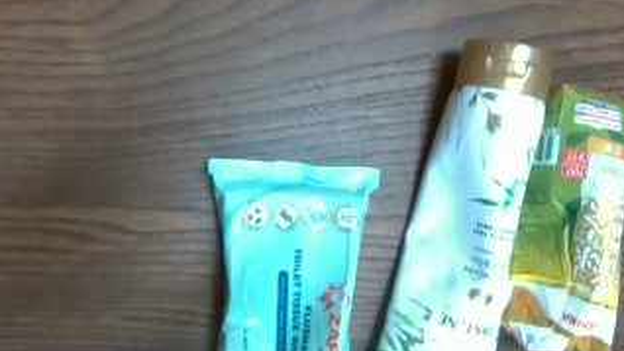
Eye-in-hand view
Need depth of the point at (379, 342) from the camera. [inches] No need to be exact.
14 inches or so.
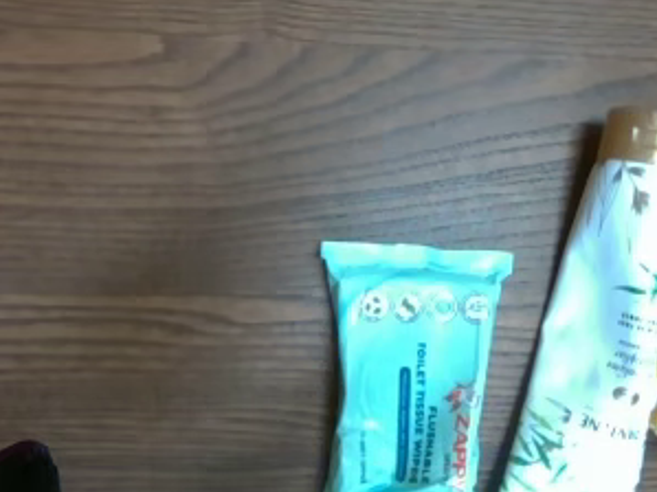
Need depth of the point at (332, 262) from the camera. [inches] No need to be exact.
13 inches or so.
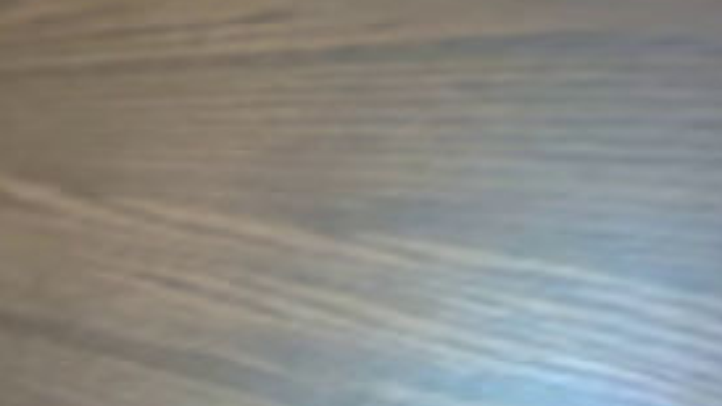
Need depth of the point at (681, 241) from the camera. [inches] No need to be exact.
16 inches or so.
